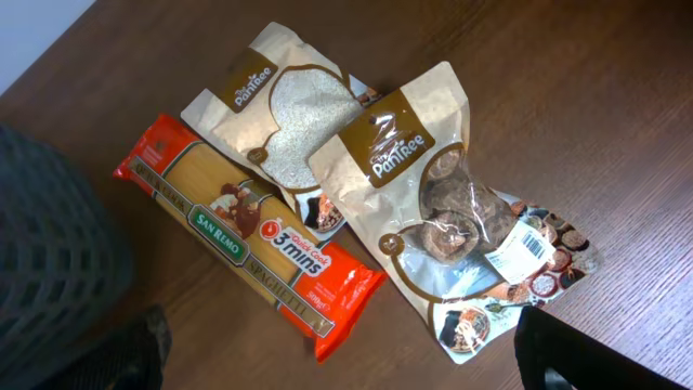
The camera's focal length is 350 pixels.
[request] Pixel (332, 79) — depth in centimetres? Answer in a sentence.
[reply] Its depth is about 37.8cm.
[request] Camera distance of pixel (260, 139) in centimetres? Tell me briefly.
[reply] Somewhere near 37.6cm.
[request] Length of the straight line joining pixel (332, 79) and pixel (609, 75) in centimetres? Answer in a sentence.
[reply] It comes to 26.9cm.
